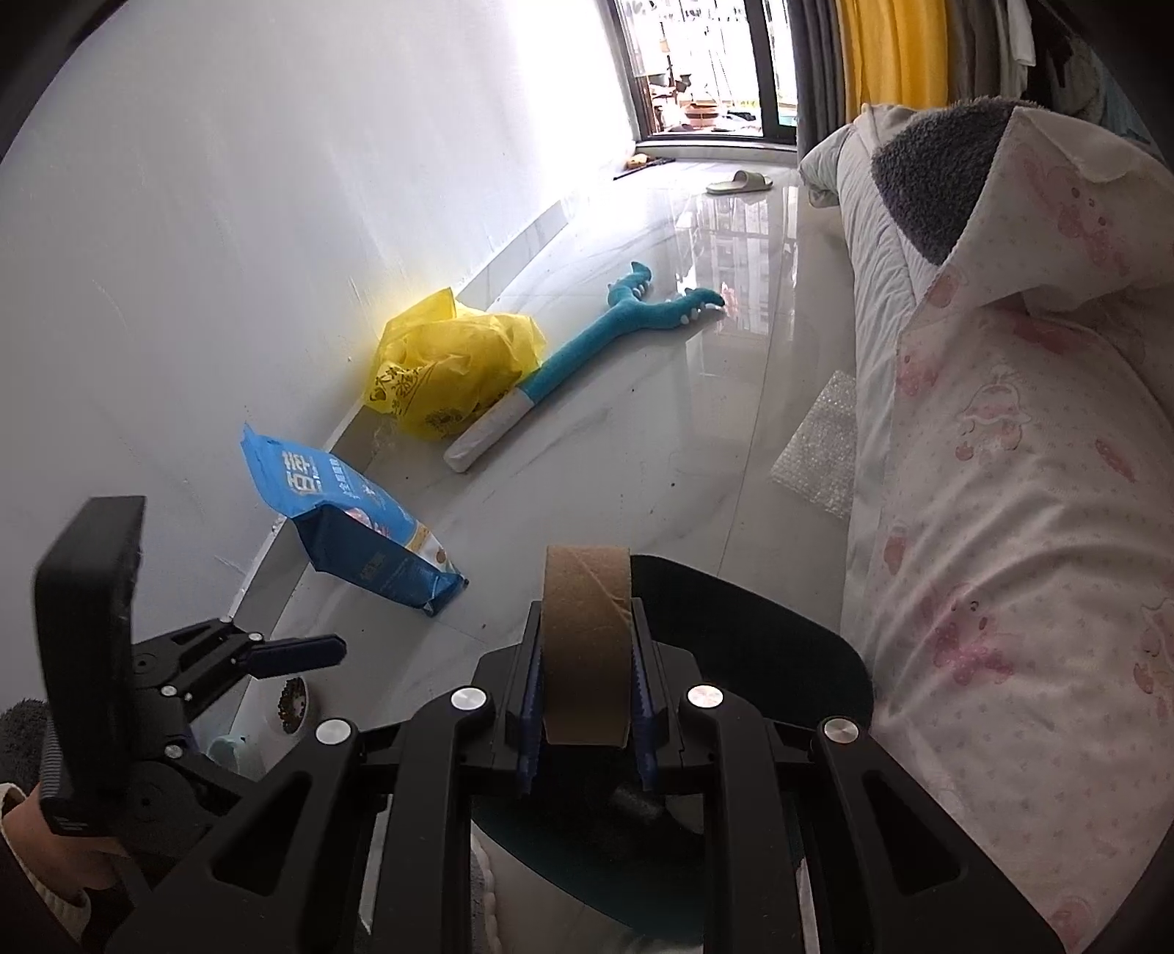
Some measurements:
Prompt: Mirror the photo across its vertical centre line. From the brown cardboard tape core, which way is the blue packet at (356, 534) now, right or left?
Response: Right

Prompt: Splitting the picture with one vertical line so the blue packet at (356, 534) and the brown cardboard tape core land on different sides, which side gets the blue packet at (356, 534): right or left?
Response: Left

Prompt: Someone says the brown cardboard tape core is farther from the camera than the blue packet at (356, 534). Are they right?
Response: No

